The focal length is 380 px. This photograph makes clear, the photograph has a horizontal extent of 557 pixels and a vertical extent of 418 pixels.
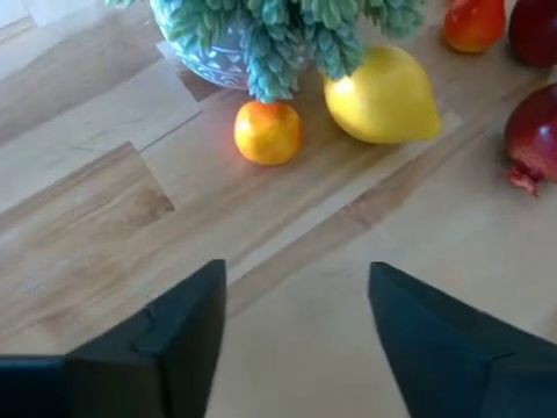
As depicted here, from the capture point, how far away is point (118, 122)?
190mm

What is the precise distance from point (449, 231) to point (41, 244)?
19.8 cm

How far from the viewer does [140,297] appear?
168 millimetres

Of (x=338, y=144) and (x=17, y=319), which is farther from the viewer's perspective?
(x=338, y=144)

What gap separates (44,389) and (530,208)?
0.227 metres

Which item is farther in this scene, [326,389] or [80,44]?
[80,44]

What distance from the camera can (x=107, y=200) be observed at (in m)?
0.178

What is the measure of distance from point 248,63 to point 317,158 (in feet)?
0.229

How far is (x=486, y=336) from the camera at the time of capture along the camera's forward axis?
6.4cm

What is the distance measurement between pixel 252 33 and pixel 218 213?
83 mm

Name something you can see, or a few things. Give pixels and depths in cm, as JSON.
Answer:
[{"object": "small orange fruit", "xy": [268, 131], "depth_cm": 17.3}, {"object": "green potted plant", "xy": [283, 28], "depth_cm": 13.4}]

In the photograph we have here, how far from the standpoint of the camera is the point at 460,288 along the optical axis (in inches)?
7.29

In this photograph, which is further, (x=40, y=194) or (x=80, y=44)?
(x=80, y=44)

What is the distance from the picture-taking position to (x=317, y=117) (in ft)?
0.664

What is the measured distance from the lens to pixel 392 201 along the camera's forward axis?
0.637 feet

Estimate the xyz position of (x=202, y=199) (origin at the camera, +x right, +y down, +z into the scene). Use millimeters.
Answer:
(-38, -5, 184)

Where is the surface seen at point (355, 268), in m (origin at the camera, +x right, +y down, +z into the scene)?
(0.037, 0.029, 0.183)

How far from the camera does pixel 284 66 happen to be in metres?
0.141
